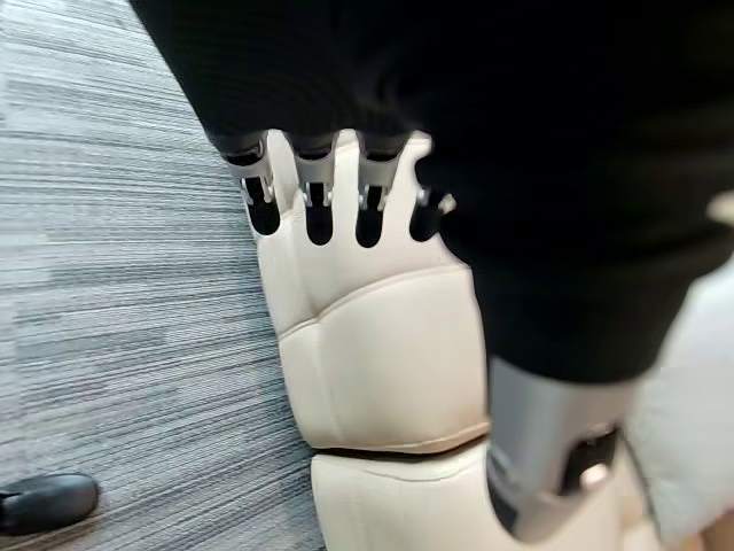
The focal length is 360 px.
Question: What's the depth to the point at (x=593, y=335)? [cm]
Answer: 6.2 centimetres

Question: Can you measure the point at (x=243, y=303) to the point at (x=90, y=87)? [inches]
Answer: 18.9 inches

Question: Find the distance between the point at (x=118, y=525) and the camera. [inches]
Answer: 19.7 inches

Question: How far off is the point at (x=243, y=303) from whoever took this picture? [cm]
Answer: 68.6 centimetres

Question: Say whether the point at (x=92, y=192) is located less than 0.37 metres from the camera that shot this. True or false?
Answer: false

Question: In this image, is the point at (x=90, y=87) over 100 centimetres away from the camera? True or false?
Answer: false

